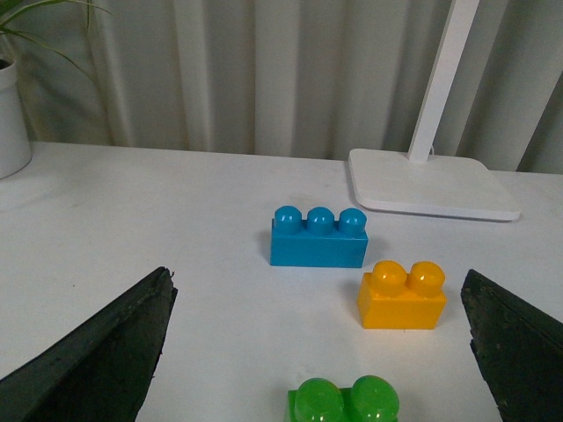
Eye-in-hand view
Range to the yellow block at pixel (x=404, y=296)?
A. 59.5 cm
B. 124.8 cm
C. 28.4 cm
C
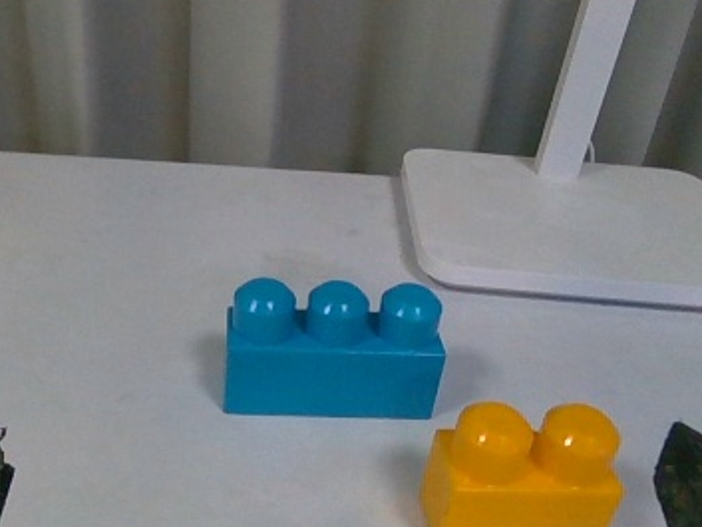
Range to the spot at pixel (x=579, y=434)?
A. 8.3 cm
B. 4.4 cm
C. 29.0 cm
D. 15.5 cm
C
